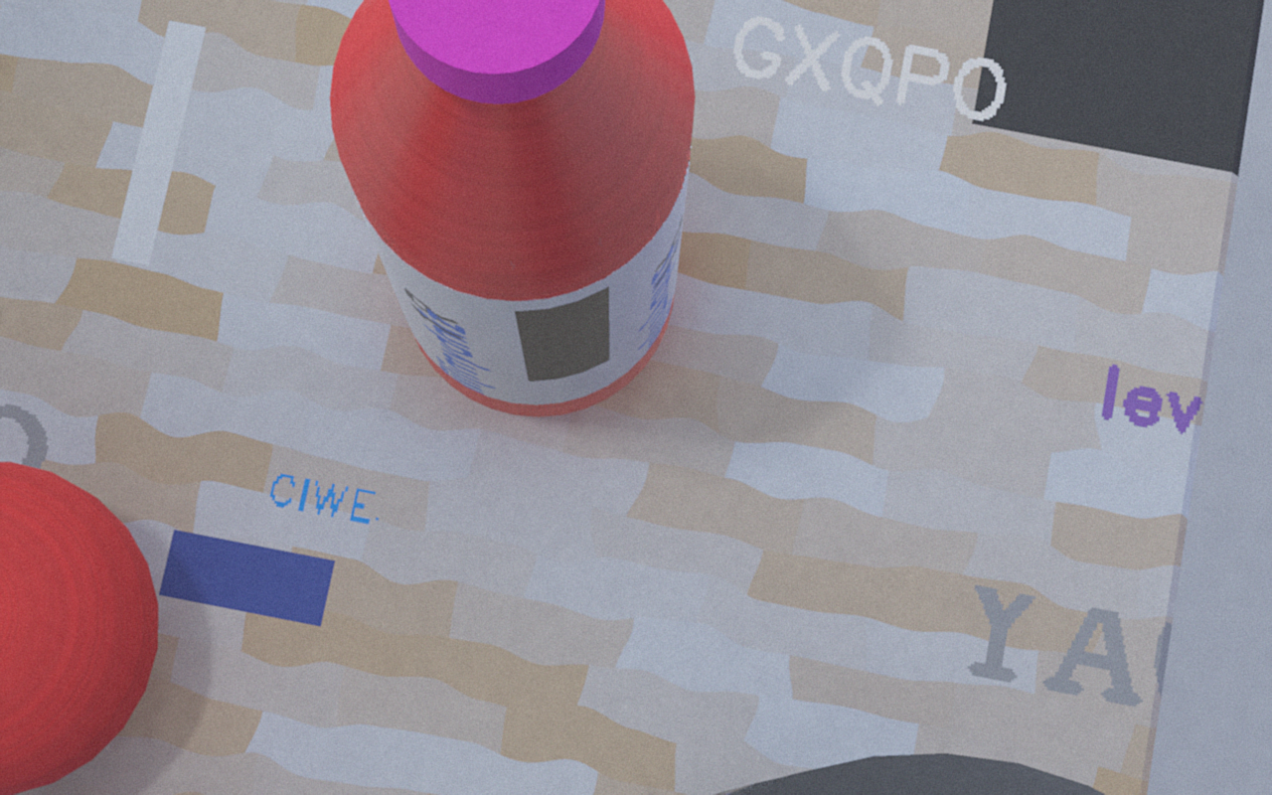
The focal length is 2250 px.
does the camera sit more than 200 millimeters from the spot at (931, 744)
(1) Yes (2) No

1

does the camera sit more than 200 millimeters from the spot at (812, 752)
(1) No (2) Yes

2

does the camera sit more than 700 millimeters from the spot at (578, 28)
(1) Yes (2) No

2

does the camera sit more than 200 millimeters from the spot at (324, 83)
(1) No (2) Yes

2

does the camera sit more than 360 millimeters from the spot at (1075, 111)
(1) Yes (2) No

1

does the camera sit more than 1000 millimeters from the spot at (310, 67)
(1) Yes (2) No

2

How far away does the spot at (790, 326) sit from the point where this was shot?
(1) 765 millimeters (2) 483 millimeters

2

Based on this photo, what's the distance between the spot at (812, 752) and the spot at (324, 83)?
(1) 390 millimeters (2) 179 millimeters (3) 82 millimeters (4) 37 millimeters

2

